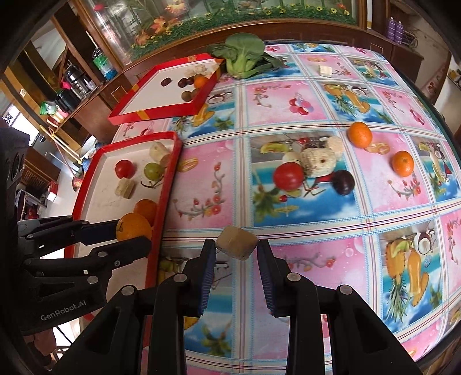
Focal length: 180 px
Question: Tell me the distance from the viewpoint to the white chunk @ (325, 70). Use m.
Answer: 0.260

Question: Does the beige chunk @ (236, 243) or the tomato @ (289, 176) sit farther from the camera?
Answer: tomato

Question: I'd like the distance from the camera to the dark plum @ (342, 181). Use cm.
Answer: 16.5

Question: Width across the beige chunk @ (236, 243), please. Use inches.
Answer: 1.0

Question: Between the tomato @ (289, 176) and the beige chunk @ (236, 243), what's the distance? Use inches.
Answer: 4.0

